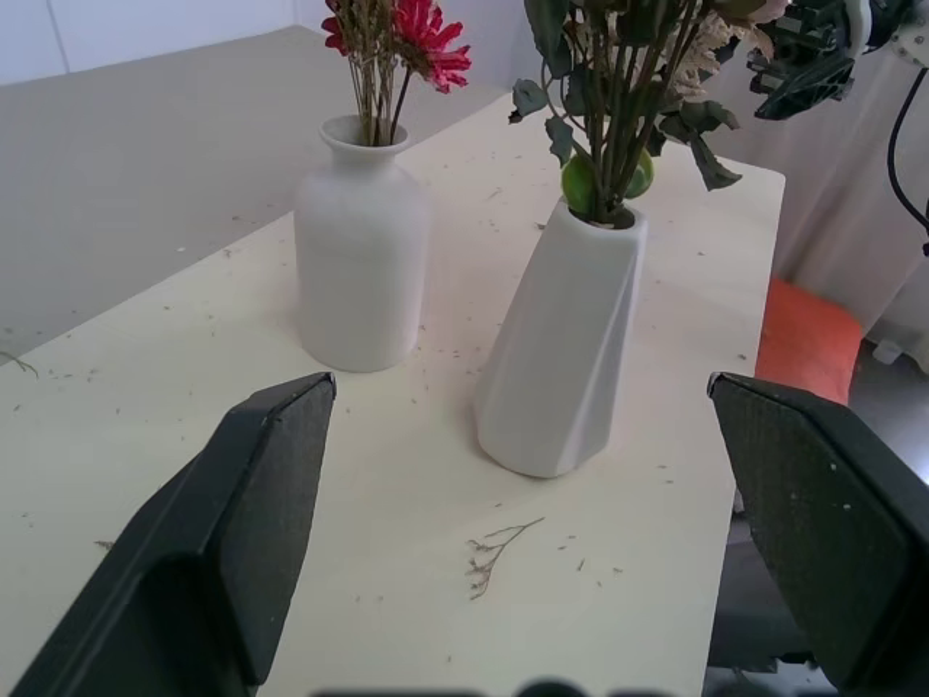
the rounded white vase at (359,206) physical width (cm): 7
